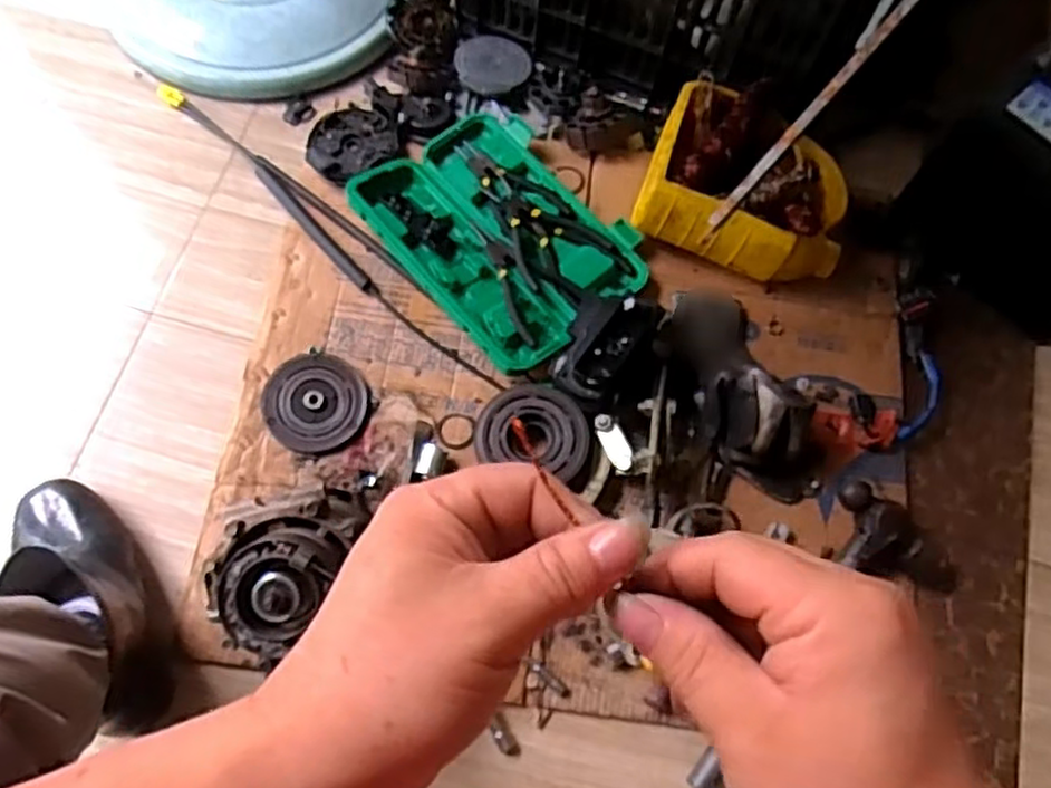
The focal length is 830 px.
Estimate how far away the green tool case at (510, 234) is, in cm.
92.4
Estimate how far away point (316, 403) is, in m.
0.849
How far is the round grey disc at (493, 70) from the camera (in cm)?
102.8
